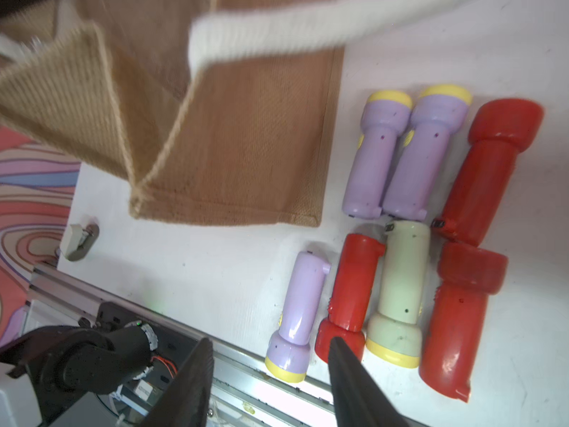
Q1. Moving rightward in the image from the red flashlight @ (x=472, y=268), is the gripper heading away from or toward the lilac flashlight @ (x=287, y=359)?
A1. Away from

Q2. Would moving the gripper rightward in the image take it from the red flashlight @ (x=472, y=268) toward the lilac flashlight @ (x=287, y=359)?
A2. No

